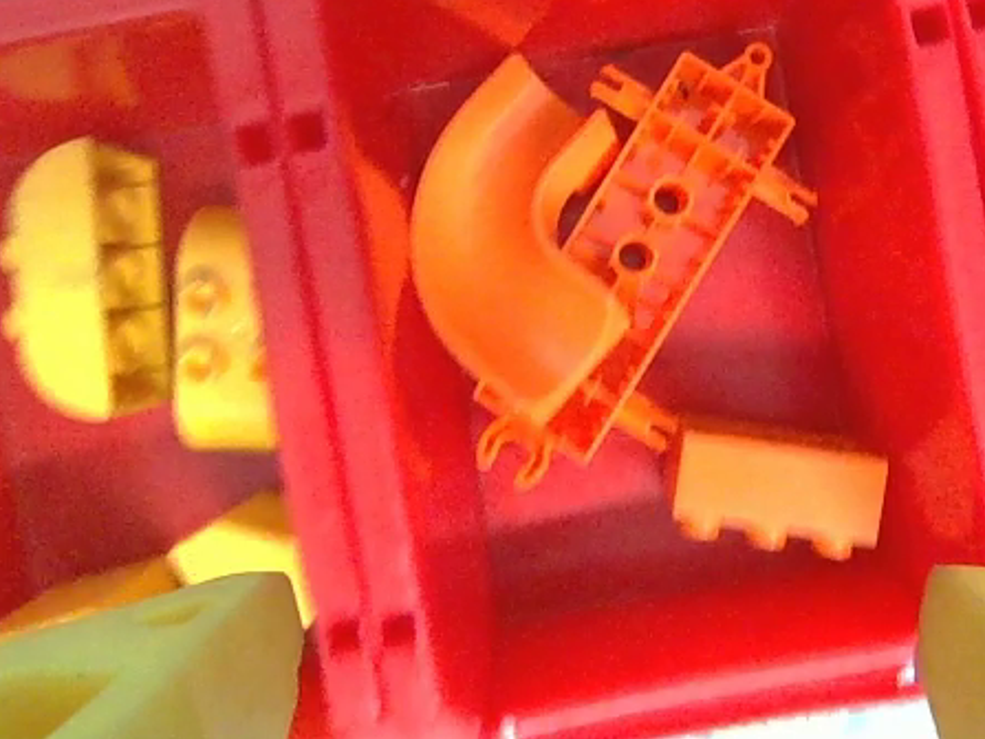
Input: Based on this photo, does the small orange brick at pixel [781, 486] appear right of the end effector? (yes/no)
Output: Yes
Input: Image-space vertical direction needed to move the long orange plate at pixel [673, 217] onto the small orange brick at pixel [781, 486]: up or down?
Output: Down
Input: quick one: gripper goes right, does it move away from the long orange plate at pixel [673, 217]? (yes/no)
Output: No
